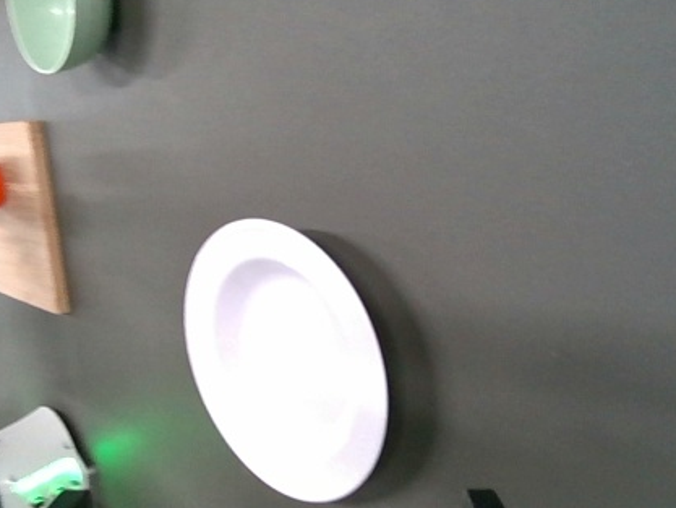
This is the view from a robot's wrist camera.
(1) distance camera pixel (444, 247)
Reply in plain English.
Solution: Relative to the camera, pixel (444, 247) sits at a depth of 38.7 centimetres.
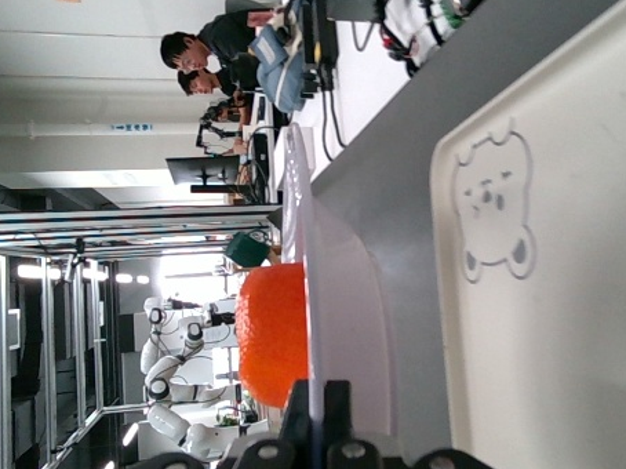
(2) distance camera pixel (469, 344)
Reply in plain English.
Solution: Relative to the camera, pixel (469, 344) sits at a depth of 39.4 centimetres.
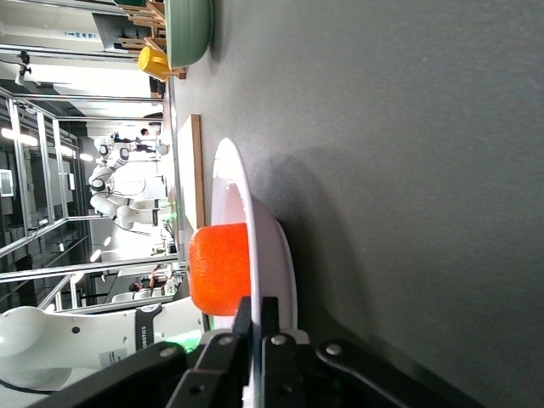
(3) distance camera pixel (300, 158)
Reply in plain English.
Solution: Relative to the camera, pixel (300, 158) sits at a depth of 19.2 centimetres.
